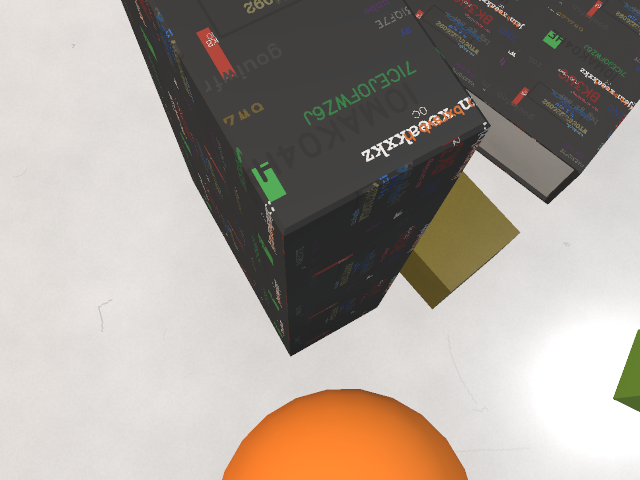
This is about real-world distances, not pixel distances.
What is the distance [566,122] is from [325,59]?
0.172m

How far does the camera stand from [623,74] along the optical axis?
0.268m

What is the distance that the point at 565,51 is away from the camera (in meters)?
0.270

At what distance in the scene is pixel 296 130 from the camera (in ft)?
0.371

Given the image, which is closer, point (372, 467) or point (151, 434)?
point (372, 467)

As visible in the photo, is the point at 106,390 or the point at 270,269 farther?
the point at 106,390

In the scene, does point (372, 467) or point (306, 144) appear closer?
point (306, 144)

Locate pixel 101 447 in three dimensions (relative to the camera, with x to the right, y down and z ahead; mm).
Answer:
(-81, 77, 258)

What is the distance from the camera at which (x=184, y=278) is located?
27.7 cm

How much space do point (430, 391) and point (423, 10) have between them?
0.488ft

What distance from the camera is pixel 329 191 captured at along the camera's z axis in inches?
4.35

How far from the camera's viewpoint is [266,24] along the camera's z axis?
118 mm

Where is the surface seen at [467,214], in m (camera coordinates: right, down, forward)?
(0.053, -0.009, 0.252)

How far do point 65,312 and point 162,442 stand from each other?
0.208ft

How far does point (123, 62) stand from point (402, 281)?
0.153 metres

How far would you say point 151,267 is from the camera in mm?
278

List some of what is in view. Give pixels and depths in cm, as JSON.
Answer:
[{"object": "block", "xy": [457, 242], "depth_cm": 24.9}]

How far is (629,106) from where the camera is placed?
26.5cm
